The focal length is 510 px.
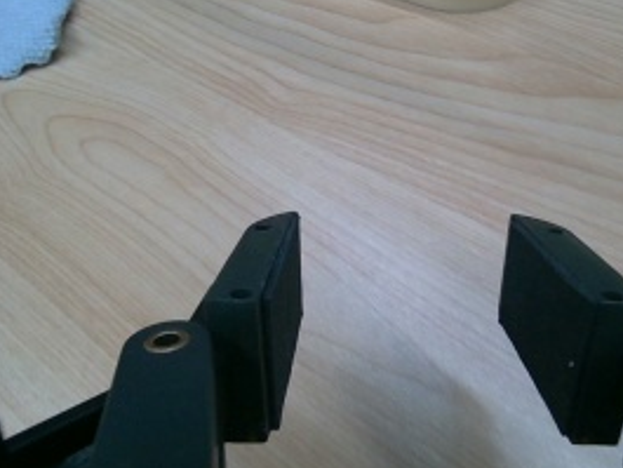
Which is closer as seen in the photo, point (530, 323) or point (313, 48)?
point (530, 323)

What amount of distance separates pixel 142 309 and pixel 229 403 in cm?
7.6

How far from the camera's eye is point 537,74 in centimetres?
18.6

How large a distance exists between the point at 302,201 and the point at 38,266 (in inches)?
3.16

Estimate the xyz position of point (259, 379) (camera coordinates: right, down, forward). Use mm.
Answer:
(-7, 21, 76)

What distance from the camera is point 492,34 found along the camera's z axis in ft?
0.67

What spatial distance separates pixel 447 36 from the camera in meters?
0.21

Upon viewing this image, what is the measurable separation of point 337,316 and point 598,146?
0.10 m

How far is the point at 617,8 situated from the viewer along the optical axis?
0.20 metres

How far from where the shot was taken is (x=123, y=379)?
0.06 m

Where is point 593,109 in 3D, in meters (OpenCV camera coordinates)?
(0.100, -0.044, 0.171)

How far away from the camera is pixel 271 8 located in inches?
9.15

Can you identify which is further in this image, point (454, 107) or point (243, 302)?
point (454, 107)

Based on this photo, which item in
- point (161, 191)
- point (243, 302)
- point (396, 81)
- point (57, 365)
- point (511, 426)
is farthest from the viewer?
point (396, 81)

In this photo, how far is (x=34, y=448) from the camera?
6.5 centimetres

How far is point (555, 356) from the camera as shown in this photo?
78mm

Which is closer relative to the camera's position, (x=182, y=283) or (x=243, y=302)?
(x=243, y=302)

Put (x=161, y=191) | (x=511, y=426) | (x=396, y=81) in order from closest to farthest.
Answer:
(x=511, y=426), (x=161, y=191), (x=396, y=81)

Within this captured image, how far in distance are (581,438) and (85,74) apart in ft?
0.71

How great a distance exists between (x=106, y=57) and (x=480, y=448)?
20.5 cm

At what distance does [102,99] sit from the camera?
8.06 inches

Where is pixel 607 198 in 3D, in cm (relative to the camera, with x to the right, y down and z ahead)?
(9.1, -1.1, 14.8)

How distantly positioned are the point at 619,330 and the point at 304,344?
8.1cm
